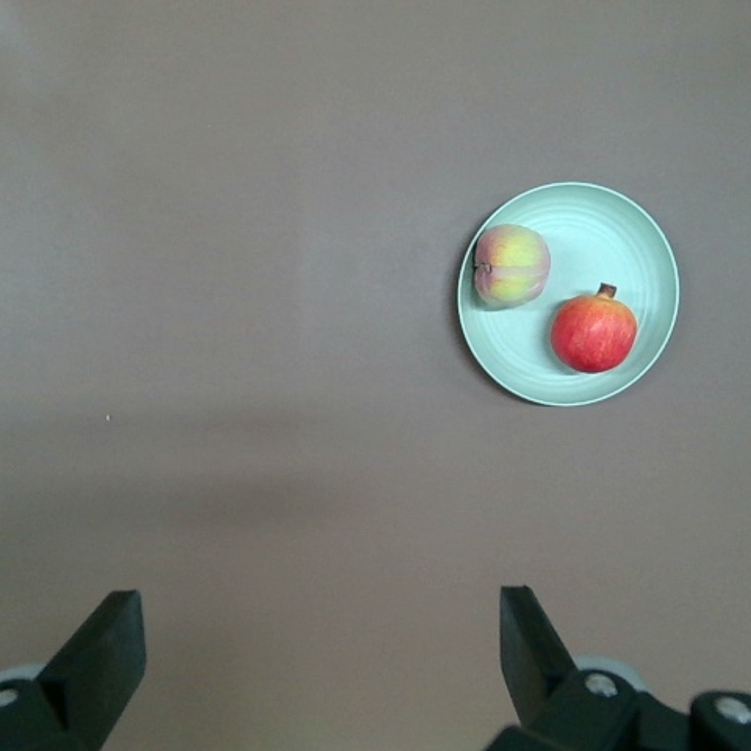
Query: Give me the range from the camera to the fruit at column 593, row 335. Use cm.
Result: Maybe 57.8cm.
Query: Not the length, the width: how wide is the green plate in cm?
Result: roughly 22.9cm
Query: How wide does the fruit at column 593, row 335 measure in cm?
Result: Close to 8.0cm.
